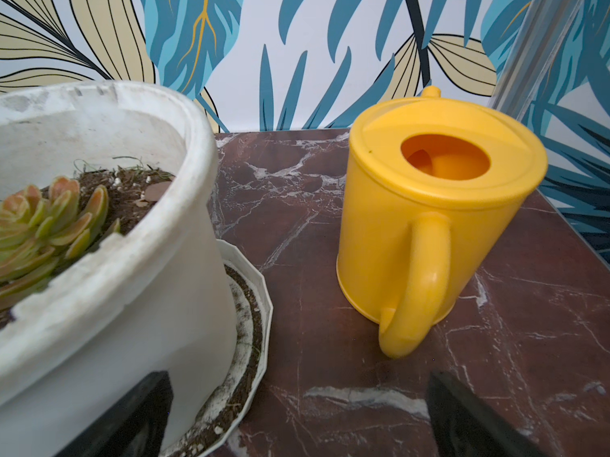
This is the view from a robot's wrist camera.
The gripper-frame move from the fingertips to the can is 2.4 in to the right, 1.5 in up and 1.9 in forward.
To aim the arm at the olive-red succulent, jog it 4.3 in to the left and 1.4 in up.
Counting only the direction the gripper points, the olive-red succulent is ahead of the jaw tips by 1.4 in.
